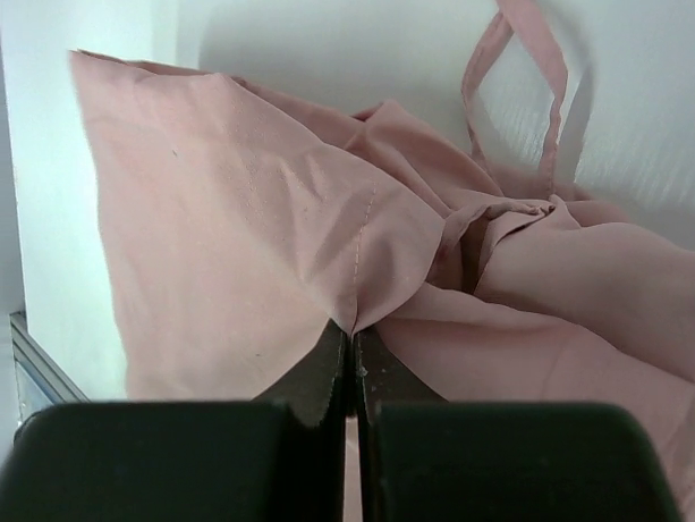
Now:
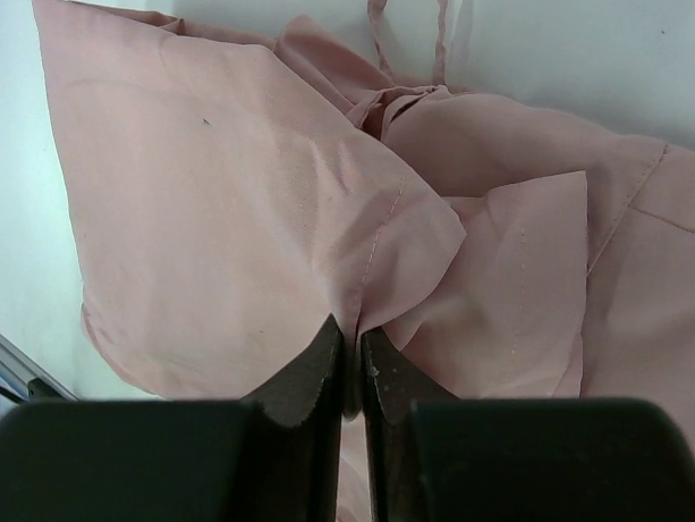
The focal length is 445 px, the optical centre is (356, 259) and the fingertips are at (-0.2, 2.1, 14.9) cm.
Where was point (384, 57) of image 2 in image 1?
[480, 146]
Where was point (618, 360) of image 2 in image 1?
out of view
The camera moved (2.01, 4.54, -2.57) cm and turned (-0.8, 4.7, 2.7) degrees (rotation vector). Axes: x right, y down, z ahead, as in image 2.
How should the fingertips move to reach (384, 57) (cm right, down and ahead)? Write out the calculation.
Same point in image 1: (480, 146)
Lens distortion: small
With the camera's turn undone = (480, 146) rotated by (0.8, -4.7, -2.7) degrees = (436, 137)
Disparity in y = 137 - 57 = 80 px
Pixels from centre = 137 - 259 = -122 px
Depth = (focal length * move down - pixels from centre * move ahead) / disparity = (445 * 4.54 - (-122) * (-2.57)) / 80 = (2020.3 - 313.54) / 80 = 1706.76 / 80 = 21.3 cm
Right of the camera = (x - centre x) * depth / focal length = (384 - 356) * 21.3 / 445 = 1.3 cm
Down from the camera = (y - centre y) * depth / focal length = (57 - 259) * 21.3 / 445 = -9.7 cm
Offset = (right, down, depth) - fingertips = (1.3, -9.7, 21.3) - (-0.2, 2.1, 14.9) = (1.5, -11.8, 6.4) cm
Between the fingers? no
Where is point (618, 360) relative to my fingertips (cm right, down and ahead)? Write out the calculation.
Same point in image 1: out of view, so can't triangulate
Depth: about 16.1 cm
Right of the camera = (x - centre x) * depth / focal length = (618 - 356) * 16.1 / 445 = 9.5 cm
Down from the camera = (y - centre y) * depth / focal length = (360 - 259) * 16.1 / 445 = 3.7 cm
Offset = (right, down, depth) - fingertips = (9.5, 3.7, 16.1) - (-0.2, 2.1, 14.9) = (9.7, 1.6, 1.2) cm
Between the fingers? no
